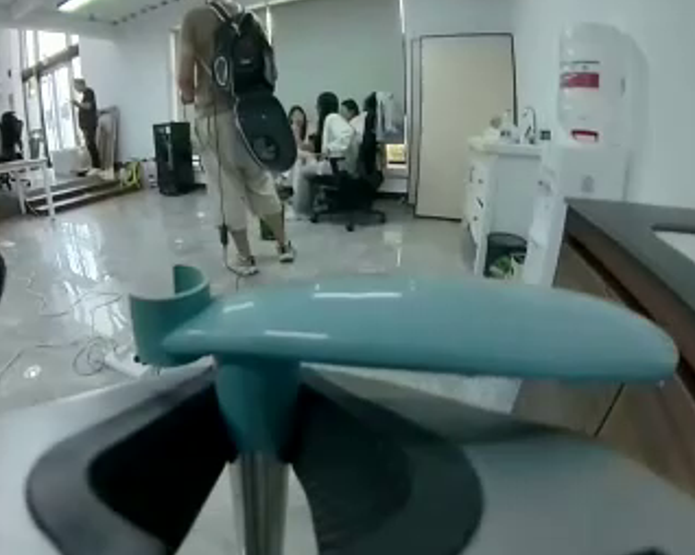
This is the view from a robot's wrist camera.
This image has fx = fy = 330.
Query: The surface at column 219, row 154 or the surface at column 473, row 105, which one's closer?
Result: surface at column 219, row 154
Query: farther from camera: the surface at column 219, row 265 or the surface at column 387, row 40?
Result: surface at column 387, row 40
Query: What's nearer the camera in this picture, the surface at column 130, row 38 or the surface at column 532, row 53?
Result: surface at column 532, row 53
